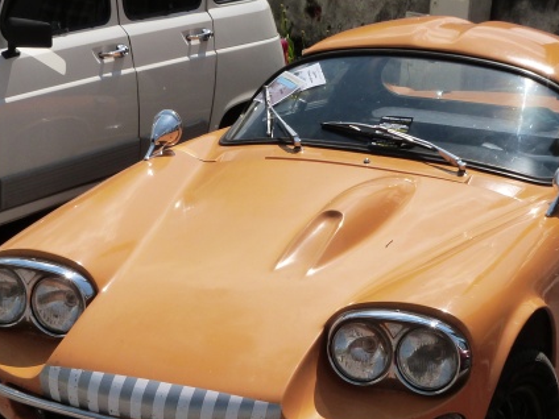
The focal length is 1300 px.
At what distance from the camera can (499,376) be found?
367cm

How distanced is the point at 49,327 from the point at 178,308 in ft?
1.44

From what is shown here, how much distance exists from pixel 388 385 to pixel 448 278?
40 centimetres

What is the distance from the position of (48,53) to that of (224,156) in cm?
188

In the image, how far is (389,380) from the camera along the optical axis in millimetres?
3583

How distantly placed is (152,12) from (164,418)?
13.2ft

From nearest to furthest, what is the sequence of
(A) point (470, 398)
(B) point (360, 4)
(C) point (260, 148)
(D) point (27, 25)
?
(A) point (470, 398), (C) point (260, 148), (D) point (27, 25), (B) point (360, 4)

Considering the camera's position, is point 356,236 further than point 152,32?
No

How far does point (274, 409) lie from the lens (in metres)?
3.45

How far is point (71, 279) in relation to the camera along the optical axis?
3.98 m

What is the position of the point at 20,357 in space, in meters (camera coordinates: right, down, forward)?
(-0.78, 0.45, 3.90)

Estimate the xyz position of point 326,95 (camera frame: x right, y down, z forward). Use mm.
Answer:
(181, -438, 5011)

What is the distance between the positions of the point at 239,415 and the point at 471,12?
19.5 feet

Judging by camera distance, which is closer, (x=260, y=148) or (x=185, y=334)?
(x=185, y=334)

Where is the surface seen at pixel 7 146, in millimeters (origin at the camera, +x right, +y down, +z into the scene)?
(-1299, -297, 6265)

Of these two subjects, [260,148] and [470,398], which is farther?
[260,148]

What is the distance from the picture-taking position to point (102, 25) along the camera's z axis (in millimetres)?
6826

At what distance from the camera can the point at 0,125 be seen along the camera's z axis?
6.20 metres

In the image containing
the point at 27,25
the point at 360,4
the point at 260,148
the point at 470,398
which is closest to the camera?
the point at 470,398

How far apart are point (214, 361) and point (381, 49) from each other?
195cm

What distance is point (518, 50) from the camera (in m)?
5.08

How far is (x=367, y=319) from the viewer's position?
142 inches

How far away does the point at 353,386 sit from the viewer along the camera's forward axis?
142 inches
